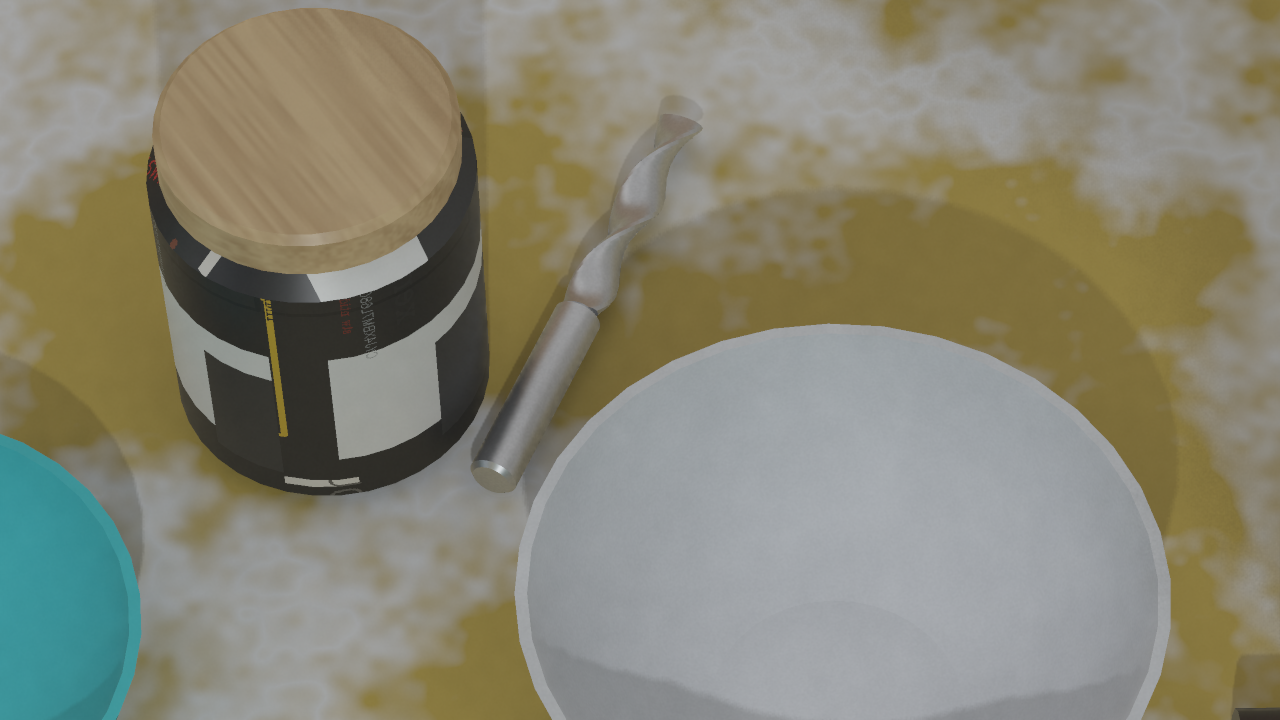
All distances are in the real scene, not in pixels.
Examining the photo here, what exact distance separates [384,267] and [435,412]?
0.215 ft

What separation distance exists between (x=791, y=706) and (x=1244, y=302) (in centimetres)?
17.7

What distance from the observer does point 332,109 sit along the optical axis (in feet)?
3.517

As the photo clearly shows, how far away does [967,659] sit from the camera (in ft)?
3.603

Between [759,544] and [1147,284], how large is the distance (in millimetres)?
139

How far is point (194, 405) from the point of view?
112.7 centimetres

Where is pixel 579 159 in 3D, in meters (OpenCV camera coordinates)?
(-0.017, -0.055, 1.201)

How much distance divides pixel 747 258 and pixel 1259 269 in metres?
0.137

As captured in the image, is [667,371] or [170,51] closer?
[667,371]

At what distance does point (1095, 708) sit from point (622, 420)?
0.135 meters

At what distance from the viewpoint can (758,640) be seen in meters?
1.103

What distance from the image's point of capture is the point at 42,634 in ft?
3.618

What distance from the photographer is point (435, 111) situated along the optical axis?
3.514ft

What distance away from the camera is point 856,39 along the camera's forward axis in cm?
122.5

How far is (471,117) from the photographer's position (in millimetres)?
1210

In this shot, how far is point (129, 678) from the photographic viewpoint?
3.485 ft

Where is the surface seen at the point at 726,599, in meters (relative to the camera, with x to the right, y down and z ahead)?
(0.022, 0.060, 1.108)

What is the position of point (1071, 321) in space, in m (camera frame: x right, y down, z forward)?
(0.114, -0.010, 1.166)

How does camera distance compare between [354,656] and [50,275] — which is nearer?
[354,656]

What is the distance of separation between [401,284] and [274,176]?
41 mm
